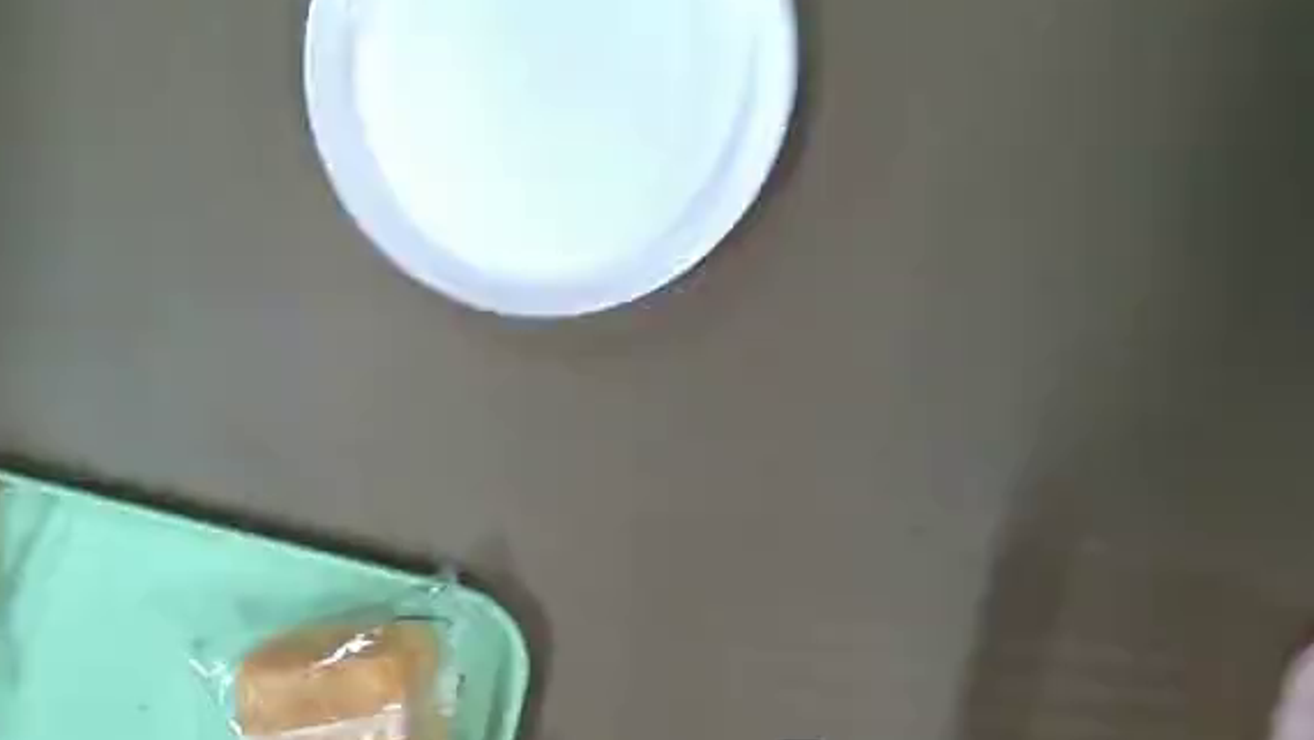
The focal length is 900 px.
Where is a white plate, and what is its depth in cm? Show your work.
Pixel: (552, 72)
Endpoints: (307, 101), (791, 101)
Size in the image = 791 - 307 = 484 px
Actual size ~ 18.6 cm
Distance from the camera = focal length * actual size / size in the image = 900 * 18.6 / 484 = 34.6 cm
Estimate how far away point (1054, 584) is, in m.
0.37
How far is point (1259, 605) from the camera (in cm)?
36.4
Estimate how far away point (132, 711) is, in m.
0.40
